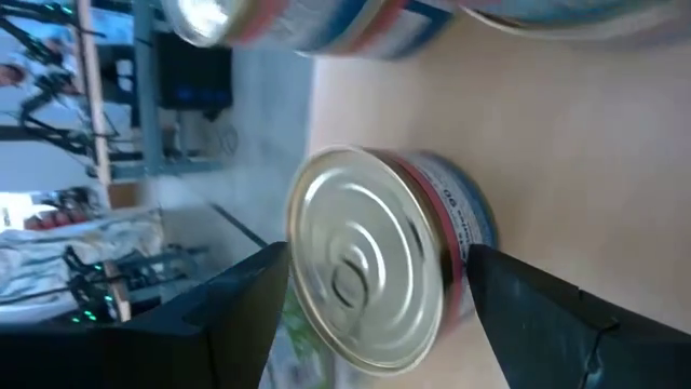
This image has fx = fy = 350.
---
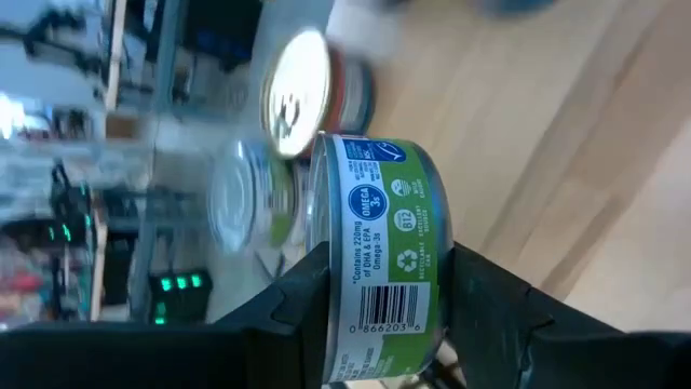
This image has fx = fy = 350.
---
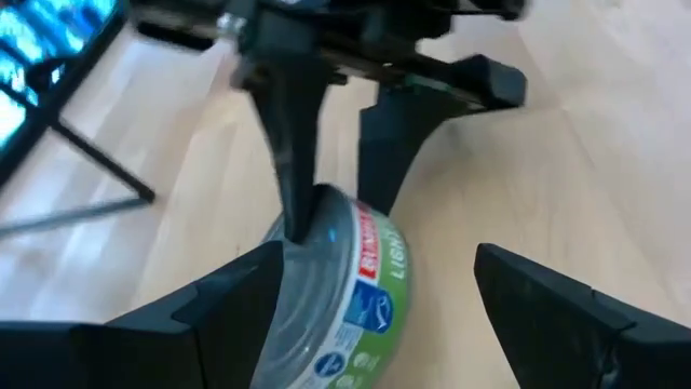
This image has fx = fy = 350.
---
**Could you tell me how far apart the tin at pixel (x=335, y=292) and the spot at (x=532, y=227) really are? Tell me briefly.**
Estimated: 0.11 m.

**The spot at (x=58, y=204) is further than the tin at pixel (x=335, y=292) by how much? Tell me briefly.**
0.20 m more distance.

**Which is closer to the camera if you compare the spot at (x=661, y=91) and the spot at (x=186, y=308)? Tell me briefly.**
The spot at (x=186, y=308) is closer to the camera.

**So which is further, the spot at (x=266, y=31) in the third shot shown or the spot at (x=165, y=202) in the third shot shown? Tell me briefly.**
The spot at (x=165, y=202) in the third shot shown is further.

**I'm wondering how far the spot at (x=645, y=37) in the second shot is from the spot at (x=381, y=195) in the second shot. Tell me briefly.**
Just about 0.27 m.

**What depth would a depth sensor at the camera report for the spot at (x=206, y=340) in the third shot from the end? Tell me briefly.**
Around 0.05 m.

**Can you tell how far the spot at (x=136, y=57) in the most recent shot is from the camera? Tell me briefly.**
That's 0.47 m.

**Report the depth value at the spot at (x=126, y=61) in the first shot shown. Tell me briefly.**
The spot at (x=126, y=61) in the first shot shown sits about 2.24 m away.

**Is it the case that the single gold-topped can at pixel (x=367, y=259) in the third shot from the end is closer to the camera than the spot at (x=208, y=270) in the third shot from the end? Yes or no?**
yes

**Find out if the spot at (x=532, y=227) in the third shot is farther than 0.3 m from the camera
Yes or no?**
no

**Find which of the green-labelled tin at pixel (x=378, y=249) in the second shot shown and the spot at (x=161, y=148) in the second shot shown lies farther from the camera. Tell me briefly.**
The spot at (x=161, y=148) in the second shot shown.

